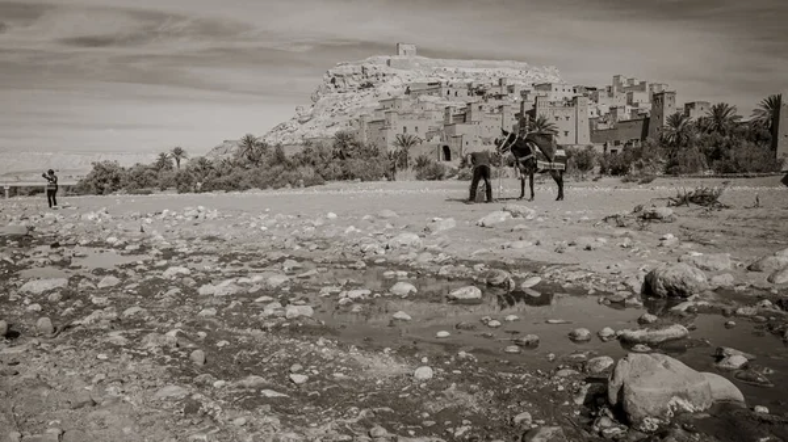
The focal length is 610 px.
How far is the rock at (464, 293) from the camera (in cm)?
652.7
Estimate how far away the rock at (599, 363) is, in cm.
416.0
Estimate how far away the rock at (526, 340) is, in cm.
485.2
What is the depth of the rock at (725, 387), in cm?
349.2
